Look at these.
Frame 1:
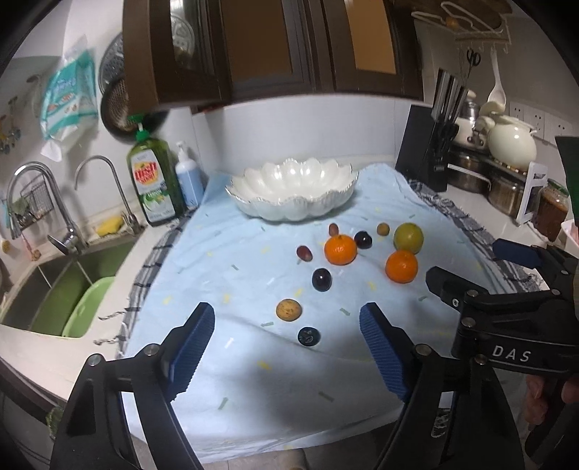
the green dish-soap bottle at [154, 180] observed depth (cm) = 45.2
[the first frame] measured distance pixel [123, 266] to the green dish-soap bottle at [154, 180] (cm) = 21.5
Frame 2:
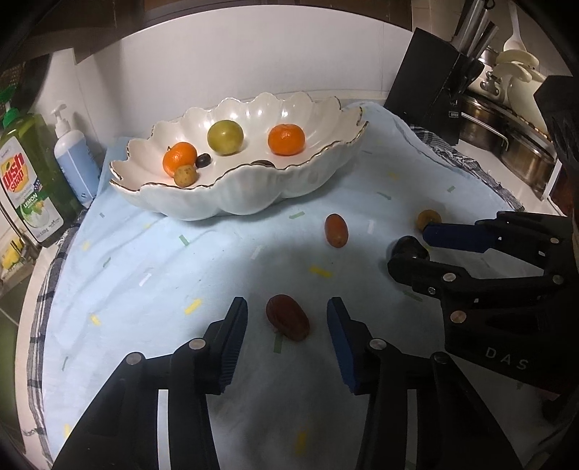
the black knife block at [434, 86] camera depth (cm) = 25.1
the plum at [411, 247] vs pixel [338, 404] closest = pixel [338, 404]
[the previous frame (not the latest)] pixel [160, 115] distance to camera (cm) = 45.3
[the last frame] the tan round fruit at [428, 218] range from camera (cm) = 16.3
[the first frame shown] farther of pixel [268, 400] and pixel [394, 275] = pixel [394, 275]
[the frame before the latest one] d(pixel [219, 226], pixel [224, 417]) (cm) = 36.6
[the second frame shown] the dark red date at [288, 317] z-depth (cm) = 12.4
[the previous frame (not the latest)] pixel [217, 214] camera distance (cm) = 50.0
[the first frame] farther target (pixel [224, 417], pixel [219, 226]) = pixel [219, 226]
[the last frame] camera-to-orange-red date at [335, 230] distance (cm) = 16.7
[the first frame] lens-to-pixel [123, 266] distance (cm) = 38.2
